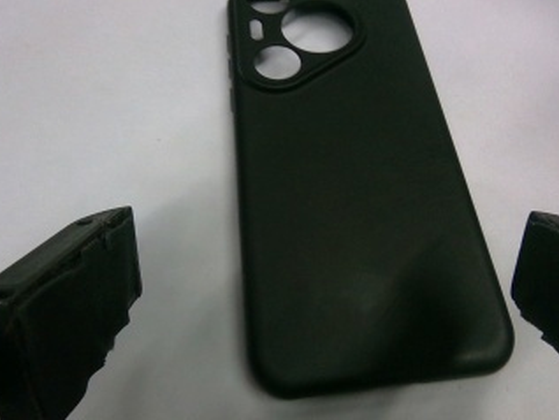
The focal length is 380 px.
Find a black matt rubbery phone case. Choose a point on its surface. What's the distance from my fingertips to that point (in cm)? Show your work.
Where the fingertips would meet: at (324, 231), depth ≈ 11.2 cm
Black matt rubbery phone case: at (373, 301), depth ≈ 11.0 cm
Forward = object depth - fingertip depth = 11.0 - 11.2 = -0.2 cm
Right of the fingertips ≈ 1.4 cm
Down from the fingertips ≈ 2.0 cm
Distance = √(forward² + right² + down²) = √((-0.2)² + 1.4² + 2.0²) = 2.4 cm
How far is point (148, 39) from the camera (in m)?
0.160
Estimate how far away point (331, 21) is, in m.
0.158
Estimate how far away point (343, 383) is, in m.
0.103
